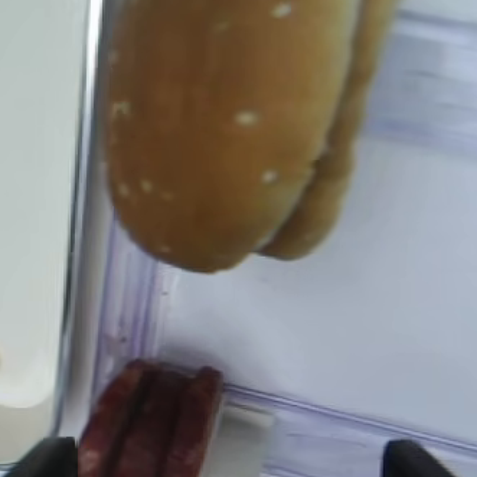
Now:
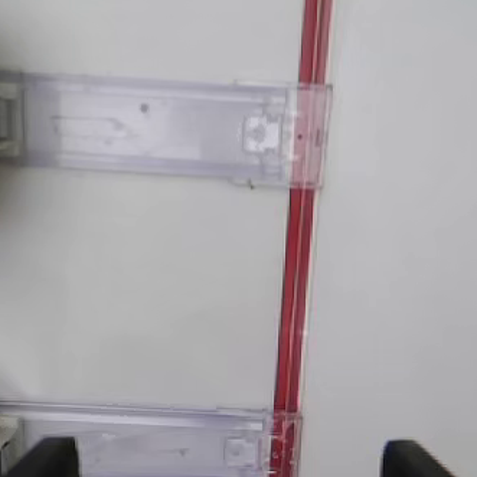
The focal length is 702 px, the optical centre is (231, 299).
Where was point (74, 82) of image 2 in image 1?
[459, 32]
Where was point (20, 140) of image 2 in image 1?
hidden
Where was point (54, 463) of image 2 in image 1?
on the gripper
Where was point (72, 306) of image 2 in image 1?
[366, 306]
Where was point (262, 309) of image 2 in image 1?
out of view
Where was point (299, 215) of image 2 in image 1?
out of view
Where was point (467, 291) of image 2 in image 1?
out of view
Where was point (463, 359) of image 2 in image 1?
out of view
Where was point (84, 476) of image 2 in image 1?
out of view
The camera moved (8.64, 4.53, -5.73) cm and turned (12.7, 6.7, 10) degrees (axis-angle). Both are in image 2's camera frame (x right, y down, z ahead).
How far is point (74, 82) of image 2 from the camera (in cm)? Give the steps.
In image 1: (459, 32)
Lens distortion: small
With the camera's turn undone = (459, 32) rotated by (-12.7, -6.7, -10) degrees = (328, 178)
Shift in x = 328 - 74 = 254 px
Pixels from centre = 328 - 231 = 97 px
Depth = (focal length * move right - pixels from centre * move ahead) / shift = (702 * 8.64 - 97 * (-5.73)) / 254 = (6065.28 - (-555.81)) / 254 = 6621.09 / 254 = 26.1 cm
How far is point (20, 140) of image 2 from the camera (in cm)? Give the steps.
In image 1: hidden, so can't triangulate
Estimated depth: about 26.6 cm
